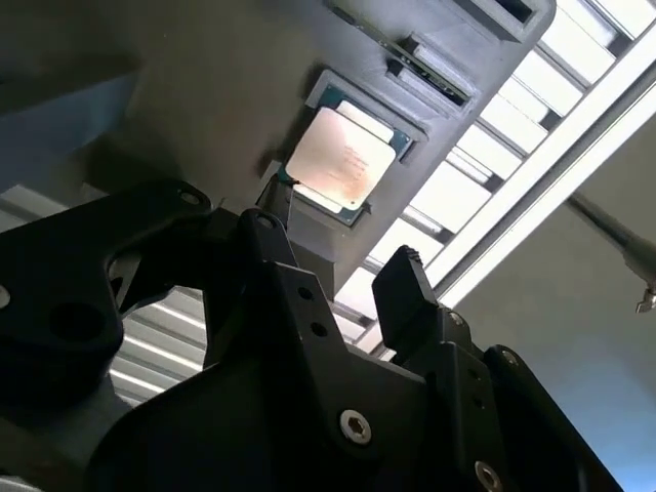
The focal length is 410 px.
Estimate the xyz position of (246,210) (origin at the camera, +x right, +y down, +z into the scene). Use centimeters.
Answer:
(-2.2, -1.0, 11.3)

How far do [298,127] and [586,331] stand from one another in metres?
1.545

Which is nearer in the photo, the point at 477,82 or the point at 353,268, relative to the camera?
the point at 477,82

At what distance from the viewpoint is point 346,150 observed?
0.187m

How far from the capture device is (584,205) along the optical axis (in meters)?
0.465

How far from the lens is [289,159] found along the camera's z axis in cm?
19.1

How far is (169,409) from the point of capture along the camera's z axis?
0.060 meters

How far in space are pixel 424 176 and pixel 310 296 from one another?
0.142 metres

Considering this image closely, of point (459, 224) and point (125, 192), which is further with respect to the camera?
point (459, 224)

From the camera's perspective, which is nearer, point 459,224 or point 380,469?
point 380,469

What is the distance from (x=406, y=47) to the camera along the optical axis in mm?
172

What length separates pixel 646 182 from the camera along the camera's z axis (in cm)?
111.1

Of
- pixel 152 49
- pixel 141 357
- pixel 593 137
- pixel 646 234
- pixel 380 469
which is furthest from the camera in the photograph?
pixel 646 234

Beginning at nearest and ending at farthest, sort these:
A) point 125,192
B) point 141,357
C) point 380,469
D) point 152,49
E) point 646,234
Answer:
point 380,469, point 125,192, point 152,49, point 141,357, point 646,234

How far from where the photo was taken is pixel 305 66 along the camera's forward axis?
0.182 m

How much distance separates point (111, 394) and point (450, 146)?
18.2cm

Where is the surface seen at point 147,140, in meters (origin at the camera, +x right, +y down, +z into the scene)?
(-0.089, -0.052, 0.200)

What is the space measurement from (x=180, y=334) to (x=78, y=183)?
4.65 inches

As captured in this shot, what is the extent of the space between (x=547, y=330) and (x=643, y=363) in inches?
17.33

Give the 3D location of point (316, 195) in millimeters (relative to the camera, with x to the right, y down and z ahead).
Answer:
(-5, -25, 201)

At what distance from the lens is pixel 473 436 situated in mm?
72

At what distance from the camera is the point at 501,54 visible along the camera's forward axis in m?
0.179

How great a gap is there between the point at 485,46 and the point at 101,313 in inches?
7.19
